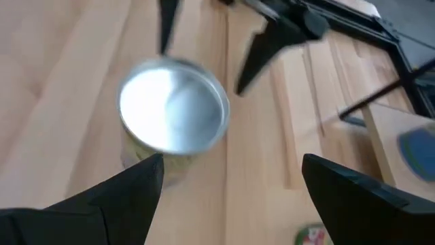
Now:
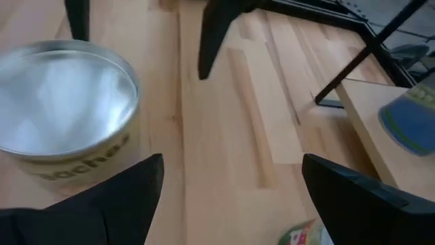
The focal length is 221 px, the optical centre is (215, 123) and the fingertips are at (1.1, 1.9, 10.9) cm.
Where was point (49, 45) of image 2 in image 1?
[166, 62]
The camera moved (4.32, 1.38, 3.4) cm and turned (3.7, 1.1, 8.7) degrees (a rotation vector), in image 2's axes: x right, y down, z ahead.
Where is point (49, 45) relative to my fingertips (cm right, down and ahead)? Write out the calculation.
In image 1: (166, 62)
Lens distortion: small
Corrected for the turn = (166, 62) rotated by (-3.7, -1.1, -8.7) degrees = (155, 85)
Shift in x = 155 − 49 = 106 px
Pixels from centre = 155 − 215 = -60 px
Depth = (focal length × move right − pixels from centre × move ahead) / shift = (221 × 4.32 − (-60) × 3.4) / 106 = (954.72 − (-204)) / 106 = 1158.72 / 106 = 10.9 cm
Right of the camera = (x − centre x) × depth / focal length = (49 − 215) × 10.9 / 221 = -8.2 cm
Down from the camera = (y − centre y) × depth / focal length = (45 − 123) × 10.9 / 221 = -3.8 cm
From the fingertips = (right, down, depth) − fingertips = (-8.2, -3.8, 10.9) − (1.1, 1.9, 10.9) = (-9.3, -5.7, 0.0) cm
Would the fingertips close on that exact spot? no
